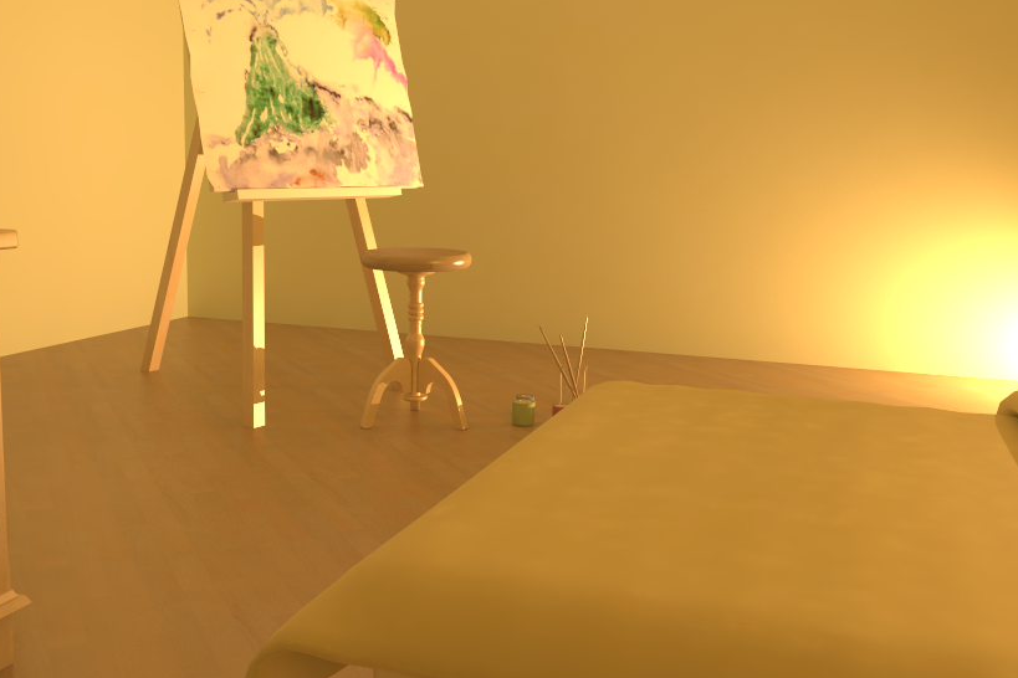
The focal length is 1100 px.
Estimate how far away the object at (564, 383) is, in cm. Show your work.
Edge pixels: (587, 366), (555, 409)
True span ≈ 18.2 cm
Span in pixels = √((587 − 555)² + (409 − 366)²) = 54 px
Depth = focal length × true span / span in pixels = 1100 × 18.2 / 54 = 370.7 cm
